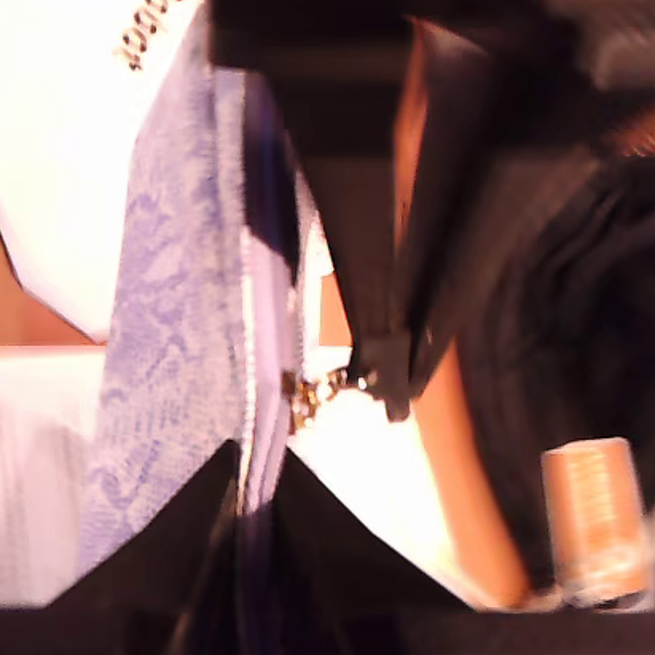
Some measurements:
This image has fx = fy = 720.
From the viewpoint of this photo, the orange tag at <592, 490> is 44.8 cm away.
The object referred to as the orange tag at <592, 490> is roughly 9.5 cm long.
